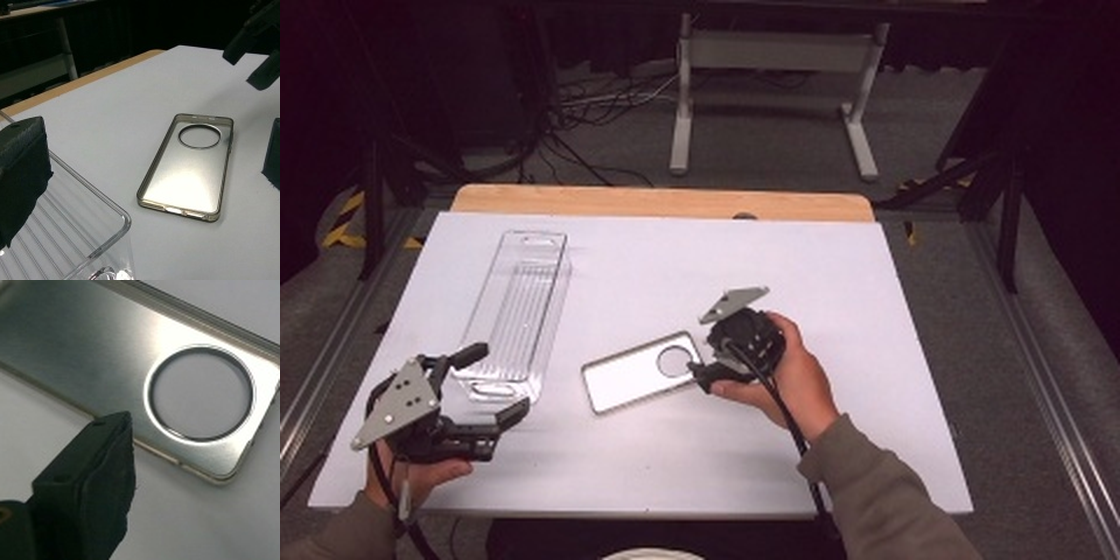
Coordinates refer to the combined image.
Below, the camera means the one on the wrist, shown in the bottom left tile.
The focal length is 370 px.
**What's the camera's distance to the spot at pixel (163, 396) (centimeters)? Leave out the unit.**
19.0

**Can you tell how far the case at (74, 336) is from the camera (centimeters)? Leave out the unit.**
20.7

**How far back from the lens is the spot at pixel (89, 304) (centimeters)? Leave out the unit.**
21.3

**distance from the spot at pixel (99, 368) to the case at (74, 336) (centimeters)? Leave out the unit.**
2.4

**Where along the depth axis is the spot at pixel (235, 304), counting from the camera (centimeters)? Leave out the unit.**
20.3

